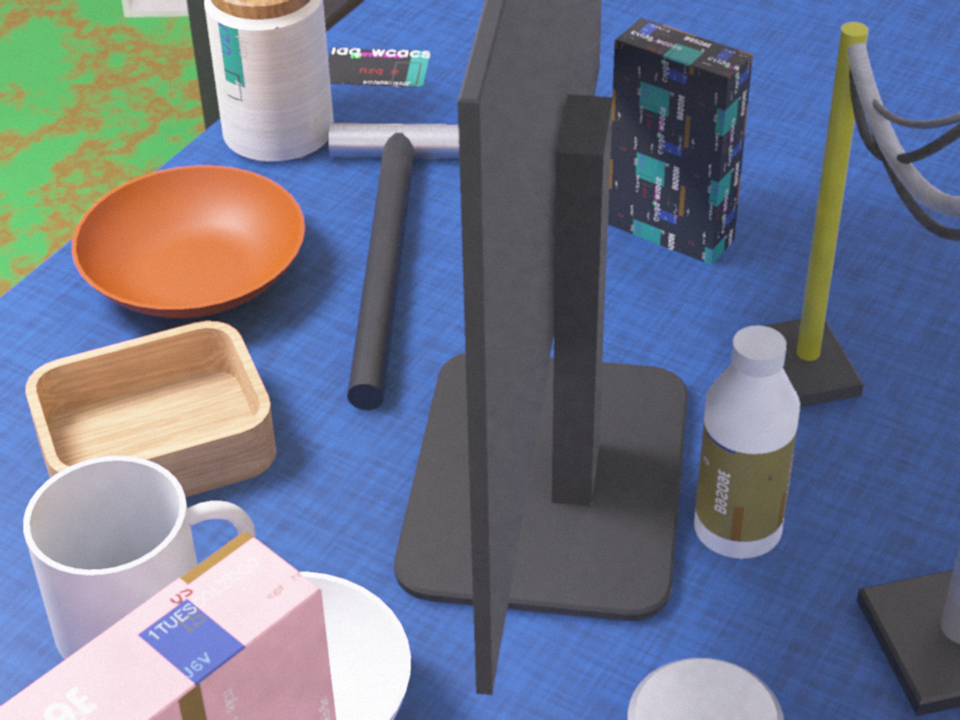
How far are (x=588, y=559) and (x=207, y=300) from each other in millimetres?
368

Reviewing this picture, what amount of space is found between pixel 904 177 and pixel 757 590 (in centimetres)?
26.4

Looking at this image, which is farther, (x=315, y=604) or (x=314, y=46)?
(x=314, y=46)

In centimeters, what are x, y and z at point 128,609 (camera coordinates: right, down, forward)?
(-19.7, 14.0, 99.3)

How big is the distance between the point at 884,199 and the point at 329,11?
1.401 m

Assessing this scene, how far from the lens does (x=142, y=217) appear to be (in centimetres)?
133.2

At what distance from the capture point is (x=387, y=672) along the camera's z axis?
100.5 centimetres

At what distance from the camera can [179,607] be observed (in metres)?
0.698

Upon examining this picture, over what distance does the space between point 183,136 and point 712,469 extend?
6.499ft

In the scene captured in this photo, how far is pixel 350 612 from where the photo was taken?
1.027 metres

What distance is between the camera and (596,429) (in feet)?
3.610

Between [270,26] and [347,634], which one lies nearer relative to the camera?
[347,634]

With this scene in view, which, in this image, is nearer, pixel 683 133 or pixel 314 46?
pixel 683 133

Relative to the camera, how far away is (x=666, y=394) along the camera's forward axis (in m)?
1.189

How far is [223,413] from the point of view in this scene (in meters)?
1.193

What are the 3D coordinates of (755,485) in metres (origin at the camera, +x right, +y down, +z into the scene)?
(0.163, 0.074, 1.050)

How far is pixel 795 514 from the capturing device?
44.08 inches
